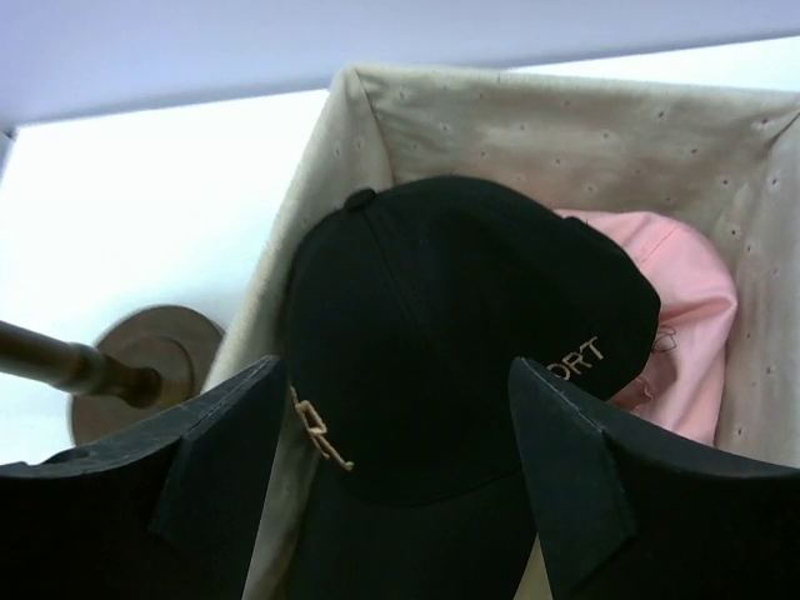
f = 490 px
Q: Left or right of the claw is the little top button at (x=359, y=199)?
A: left
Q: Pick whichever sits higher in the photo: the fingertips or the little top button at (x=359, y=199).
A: the little top button at (x=359, y=199)
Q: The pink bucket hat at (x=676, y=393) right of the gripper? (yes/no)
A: yes
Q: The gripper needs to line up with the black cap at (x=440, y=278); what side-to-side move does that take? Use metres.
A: right 0.019 metres
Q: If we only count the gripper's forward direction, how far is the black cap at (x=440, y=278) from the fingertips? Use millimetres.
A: about 45 millimetres
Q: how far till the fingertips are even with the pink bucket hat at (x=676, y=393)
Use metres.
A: about 0.028 metres
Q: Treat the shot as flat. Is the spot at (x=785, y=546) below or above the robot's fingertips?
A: below
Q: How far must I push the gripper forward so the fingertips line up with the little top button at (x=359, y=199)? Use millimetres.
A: about 100 millimetres
